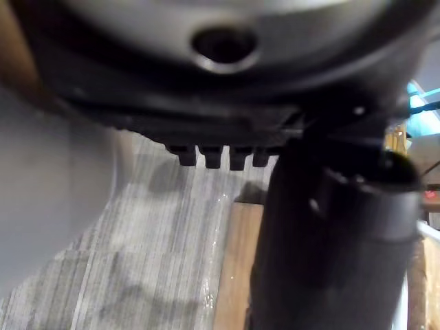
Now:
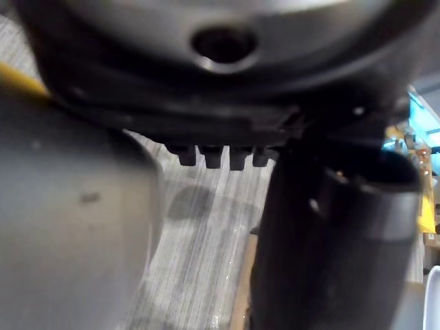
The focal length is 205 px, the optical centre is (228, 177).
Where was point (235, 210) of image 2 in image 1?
[217, 180]
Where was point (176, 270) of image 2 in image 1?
[163, 241]
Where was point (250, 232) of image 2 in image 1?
[234, 201]
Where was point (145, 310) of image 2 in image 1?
[135, 279]
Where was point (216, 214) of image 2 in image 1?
[198, 186]
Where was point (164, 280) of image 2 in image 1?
[152, 250]
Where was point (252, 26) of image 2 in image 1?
on the gripper
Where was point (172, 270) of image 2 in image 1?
[158, 241]
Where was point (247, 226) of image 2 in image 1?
[231, 195]
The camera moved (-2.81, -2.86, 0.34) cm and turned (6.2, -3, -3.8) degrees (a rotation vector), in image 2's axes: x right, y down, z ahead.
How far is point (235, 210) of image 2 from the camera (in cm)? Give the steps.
Match in image 1: (217, 180)
Lens distortion: small
Corrected for the turn = (217, 180) rotated by (-6.2, 3, 3.8) degrees = (227, 202)
Disparity in x = 227 - 235 = -8 px, too small to triangulate
Depth ≈ 77.4 cm
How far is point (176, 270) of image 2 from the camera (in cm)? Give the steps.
Match in image 1: (163, 241)
Lens distortion: small
Corrected for the turn = (163, 241) rotated by (-6.2, 3, 3.8) degrees = (167, 261)
Disparity in x = 167 - 176 = -9 px, too small to triangulate
Depth ≈ 64.6 cm
